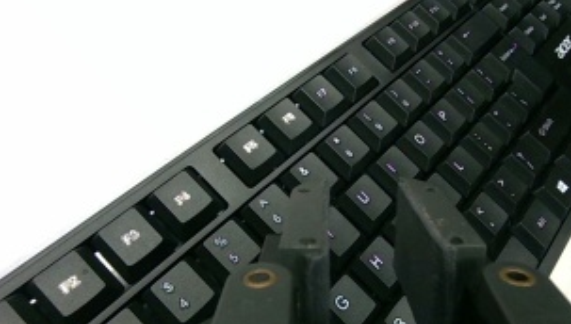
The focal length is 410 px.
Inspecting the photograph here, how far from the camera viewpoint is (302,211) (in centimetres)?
8.7

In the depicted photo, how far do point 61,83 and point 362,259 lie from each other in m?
0.133

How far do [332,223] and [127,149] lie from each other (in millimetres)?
83

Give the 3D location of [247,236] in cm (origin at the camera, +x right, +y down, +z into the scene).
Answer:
(-1.1, 2.3, 12.9)

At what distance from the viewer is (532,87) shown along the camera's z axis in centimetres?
18.9

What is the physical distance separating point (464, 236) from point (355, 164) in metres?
0.076

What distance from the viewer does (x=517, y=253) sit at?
146 millimetres

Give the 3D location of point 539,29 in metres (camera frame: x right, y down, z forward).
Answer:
(0.138, -0.072, 0.211)

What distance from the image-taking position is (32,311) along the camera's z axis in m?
0.113

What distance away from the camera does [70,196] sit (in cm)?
14.9

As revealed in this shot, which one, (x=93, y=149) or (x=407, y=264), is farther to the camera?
(x=93, y=149)

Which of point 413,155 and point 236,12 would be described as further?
point 236,12

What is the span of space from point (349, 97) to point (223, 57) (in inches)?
2.46

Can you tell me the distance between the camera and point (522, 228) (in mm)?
152

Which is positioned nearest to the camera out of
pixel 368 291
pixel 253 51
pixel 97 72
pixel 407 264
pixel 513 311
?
pixel 513 311

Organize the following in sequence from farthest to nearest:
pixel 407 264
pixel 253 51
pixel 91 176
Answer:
pixel 253 51 → pixel 91 176 → pixel 407 264

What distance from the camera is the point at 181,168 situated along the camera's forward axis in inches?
5.48

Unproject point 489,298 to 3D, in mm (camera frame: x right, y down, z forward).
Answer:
(33, 22, 62)

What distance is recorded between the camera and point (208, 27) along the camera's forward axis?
197 mm

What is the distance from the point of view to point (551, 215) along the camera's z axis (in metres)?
0.157

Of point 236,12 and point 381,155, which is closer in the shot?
point 381,155

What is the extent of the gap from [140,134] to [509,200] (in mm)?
148

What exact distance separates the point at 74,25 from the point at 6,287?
11.5cm
